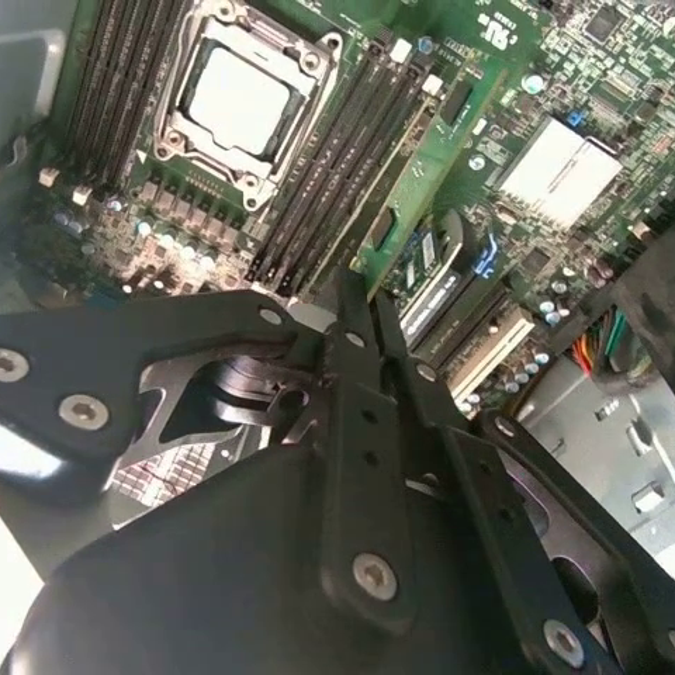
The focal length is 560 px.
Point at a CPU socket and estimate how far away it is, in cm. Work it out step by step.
Position in the image: (248, 90)
Edge pixels: (168, 82), (312, 127)
Size in pixels = sqrt((312 - 168)**2 + (127 - 82)**2) = 151 px
True size ~ 7.7 cm
Distance = focal length * true size / size in pixels = 560 * 7.7 / 151 = 28.6 cm
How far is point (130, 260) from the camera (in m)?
0.35
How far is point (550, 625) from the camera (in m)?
0.07
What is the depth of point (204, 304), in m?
0.11
